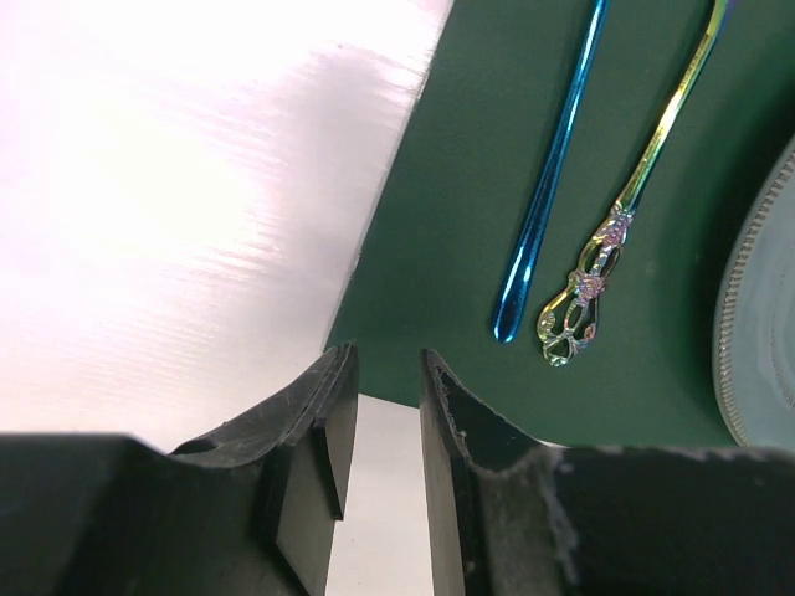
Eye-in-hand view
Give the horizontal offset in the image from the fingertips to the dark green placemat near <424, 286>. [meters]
Approximately 0.012 meters to the right.

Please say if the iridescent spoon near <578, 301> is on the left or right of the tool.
Should be right.

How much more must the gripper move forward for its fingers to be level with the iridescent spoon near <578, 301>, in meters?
I'd say 0.039 meters.

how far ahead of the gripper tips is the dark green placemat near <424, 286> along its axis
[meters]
Approximately 0.038 meters.

